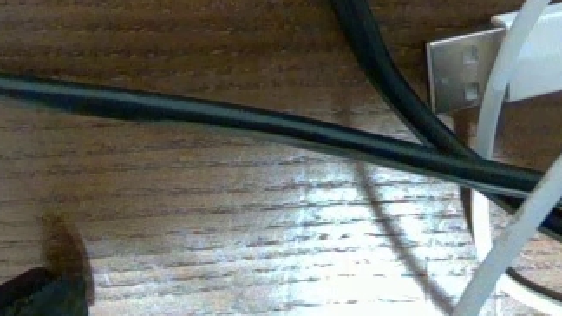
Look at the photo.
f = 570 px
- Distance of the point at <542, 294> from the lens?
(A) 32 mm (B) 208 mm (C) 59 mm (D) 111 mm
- (D) 111 mm
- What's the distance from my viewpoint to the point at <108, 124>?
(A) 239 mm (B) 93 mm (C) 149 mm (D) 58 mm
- (B) 93 mm
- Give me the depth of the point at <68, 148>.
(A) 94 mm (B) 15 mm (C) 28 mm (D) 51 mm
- (A) 94 mm
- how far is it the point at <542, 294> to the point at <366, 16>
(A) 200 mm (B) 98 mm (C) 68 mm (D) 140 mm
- (C) 68 mm
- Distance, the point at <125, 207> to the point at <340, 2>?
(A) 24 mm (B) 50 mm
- (B) 50 mm
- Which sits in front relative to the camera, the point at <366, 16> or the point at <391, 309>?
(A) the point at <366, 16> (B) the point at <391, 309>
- (A) the point at <366, 16>
